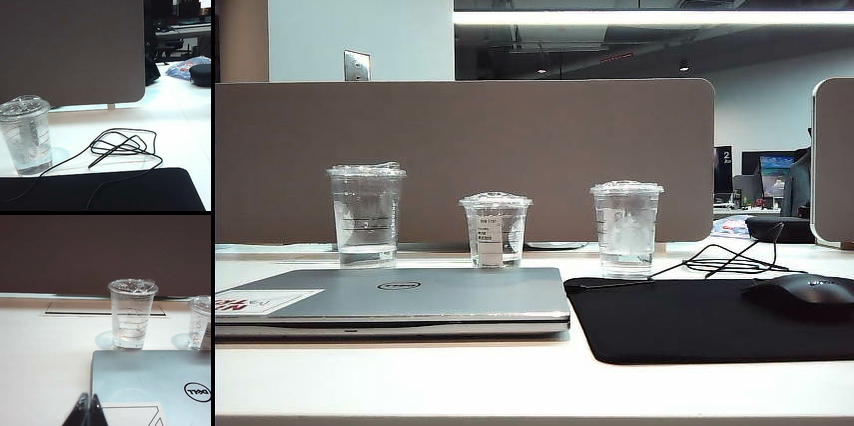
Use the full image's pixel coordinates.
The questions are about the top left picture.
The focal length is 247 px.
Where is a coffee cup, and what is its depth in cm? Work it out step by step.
Pixel: (23, 136)
Opposite edges: (14, 98), (48, 167)
Apparent size = sqrt((48 - 14)^2 + (167 - 98)^2) = 77 px
True size ≈ 13.7 cm
Distance from the camera = focal length * true size / apparent size = 247 * 13.7 / 77 = 43.9 cm
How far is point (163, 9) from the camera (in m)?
3.772
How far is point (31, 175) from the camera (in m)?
0.443
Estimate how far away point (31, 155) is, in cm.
42.6
